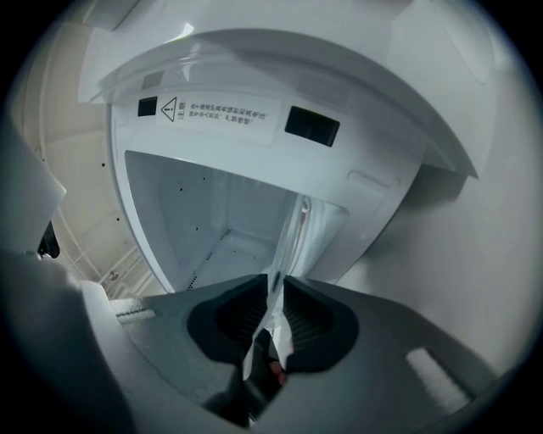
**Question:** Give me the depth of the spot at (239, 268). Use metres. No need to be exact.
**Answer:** 0.31 m.

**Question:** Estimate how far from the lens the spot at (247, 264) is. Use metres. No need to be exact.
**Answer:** 0.33 m.

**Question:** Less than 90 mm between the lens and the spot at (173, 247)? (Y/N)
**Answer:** N.

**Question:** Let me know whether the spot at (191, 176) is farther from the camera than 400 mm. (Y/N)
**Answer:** N.

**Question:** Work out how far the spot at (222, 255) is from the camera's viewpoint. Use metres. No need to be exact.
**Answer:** 0.32 m.

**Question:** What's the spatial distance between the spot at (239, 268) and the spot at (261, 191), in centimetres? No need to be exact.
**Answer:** 21 cm.

